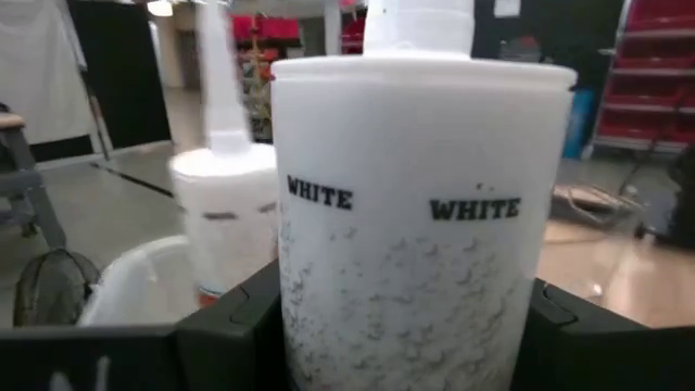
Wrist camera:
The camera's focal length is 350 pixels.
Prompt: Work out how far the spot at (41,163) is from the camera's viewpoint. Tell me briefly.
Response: 12 ft, roughly.

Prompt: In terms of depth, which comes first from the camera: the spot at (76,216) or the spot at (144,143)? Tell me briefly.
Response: The spot at (76,216) is closest.

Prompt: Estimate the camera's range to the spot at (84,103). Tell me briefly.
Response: Estimated at 13 ft.

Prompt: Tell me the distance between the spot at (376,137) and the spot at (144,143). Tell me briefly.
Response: Roughly 17 ft in a straight line.

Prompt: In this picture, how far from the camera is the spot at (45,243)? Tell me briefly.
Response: 7 ft.

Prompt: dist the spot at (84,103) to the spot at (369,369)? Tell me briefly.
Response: Just about 17 ft.

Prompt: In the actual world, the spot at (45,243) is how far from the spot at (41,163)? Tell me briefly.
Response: Looks like 7 ft.

